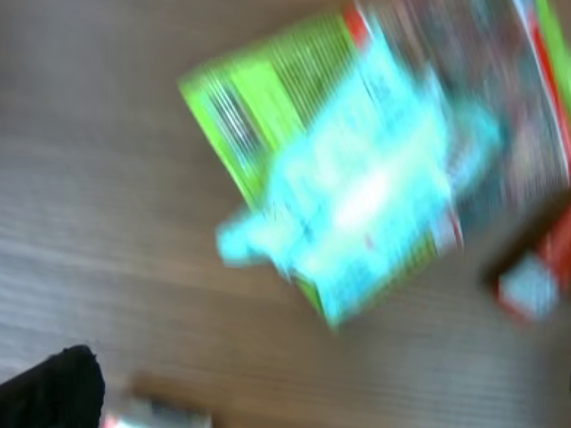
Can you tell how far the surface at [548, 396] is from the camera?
30 cm
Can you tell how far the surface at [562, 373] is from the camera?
30 cm
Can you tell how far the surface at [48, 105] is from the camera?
23 cm
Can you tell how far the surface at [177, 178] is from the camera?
24 cm
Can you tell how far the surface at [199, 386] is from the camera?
28 cm
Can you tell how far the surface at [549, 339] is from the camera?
29 cm
